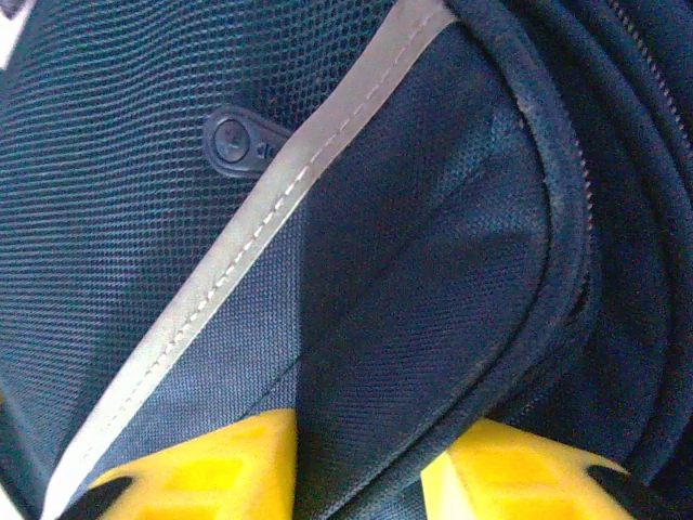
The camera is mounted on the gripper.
Estimate how much forward motion is left before the fingertips draw level with the backpack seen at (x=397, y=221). Answer in a sentence.
In the pointing direction, the distance still to close between the jaws and the backpack is 13 mm.
In the wrist view, how should the gripper be shifted to sit in line with the backpack? Answer in a sentence.
Aiming the tool tip at the backpack without moving forward requires 8 mm to the right and 43 mm up.
